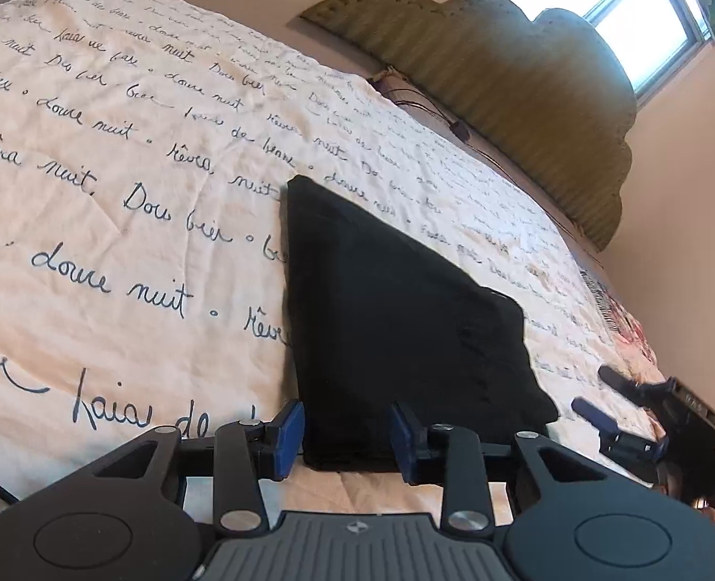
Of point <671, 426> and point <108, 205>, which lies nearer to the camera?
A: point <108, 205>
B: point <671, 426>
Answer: A
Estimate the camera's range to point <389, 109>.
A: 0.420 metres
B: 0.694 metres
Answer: B
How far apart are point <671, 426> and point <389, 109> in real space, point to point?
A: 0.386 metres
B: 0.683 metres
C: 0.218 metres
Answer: B
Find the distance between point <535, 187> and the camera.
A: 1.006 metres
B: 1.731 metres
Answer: B
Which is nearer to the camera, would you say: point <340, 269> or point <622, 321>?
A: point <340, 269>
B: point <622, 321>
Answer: A
